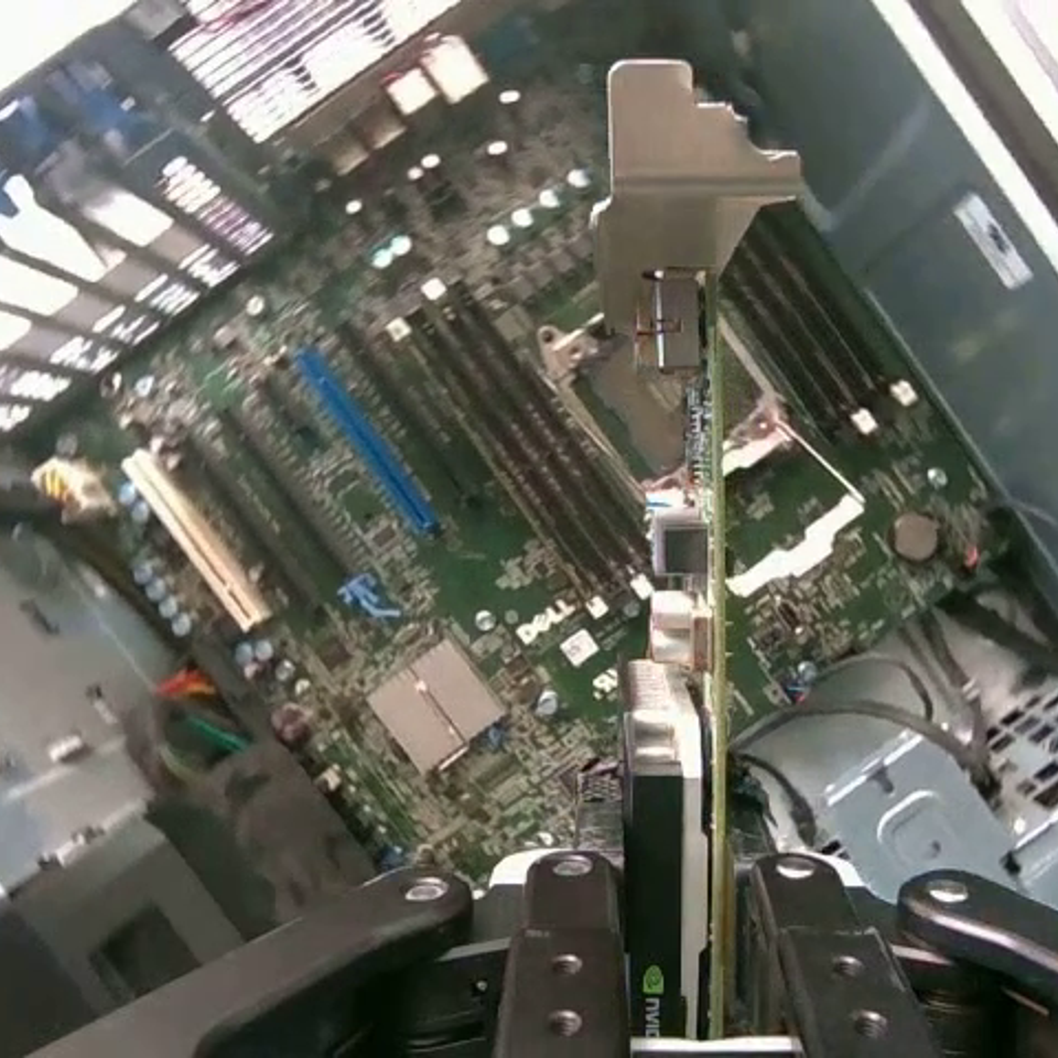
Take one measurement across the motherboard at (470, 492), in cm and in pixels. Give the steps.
Real size ~ 31.4 cm
Edge pixels: (212, 675), (823, 244)
Apparent size = sqrt((823 - 212)**2 + (675 - 244)**2) = 748 px
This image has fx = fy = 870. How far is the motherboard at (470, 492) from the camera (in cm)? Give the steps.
Distance = focal length * real size / apparent size = 870 * 31.4 / 748 = 36.5 cm
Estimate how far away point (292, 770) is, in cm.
34.2
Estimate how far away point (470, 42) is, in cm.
34.8
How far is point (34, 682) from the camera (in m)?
0.288
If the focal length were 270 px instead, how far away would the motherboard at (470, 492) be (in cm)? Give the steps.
Distance = focal length * real size / apparent size = 270 * 31.4 / 748 = 11.3 cm
